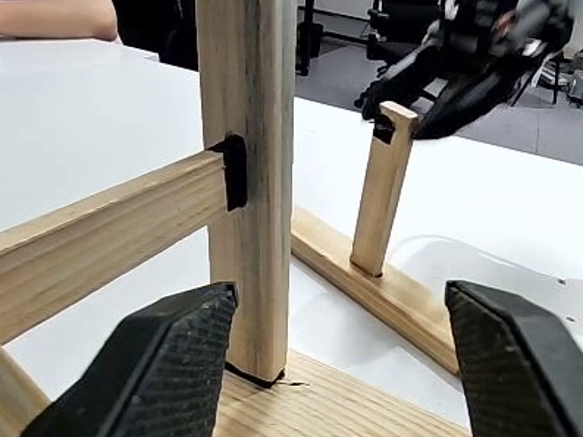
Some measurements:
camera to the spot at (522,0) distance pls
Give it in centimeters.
About 28.7cm.
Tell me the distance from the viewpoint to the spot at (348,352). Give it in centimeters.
About 28.0cm.
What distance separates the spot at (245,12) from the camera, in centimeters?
About 16.1cm.
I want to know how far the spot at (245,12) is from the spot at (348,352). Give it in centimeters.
About 20.3cm.
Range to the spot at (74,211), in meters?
About 0.132m.
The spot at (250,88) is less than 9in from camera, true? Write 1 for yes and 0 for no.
1
